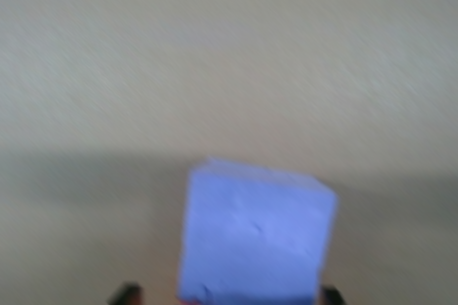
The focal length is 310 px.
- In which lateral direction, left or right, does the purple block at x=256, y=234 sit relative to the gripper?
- right
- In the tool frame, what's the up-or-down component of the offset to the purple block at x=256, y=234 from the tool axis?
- up: 45 millimeters
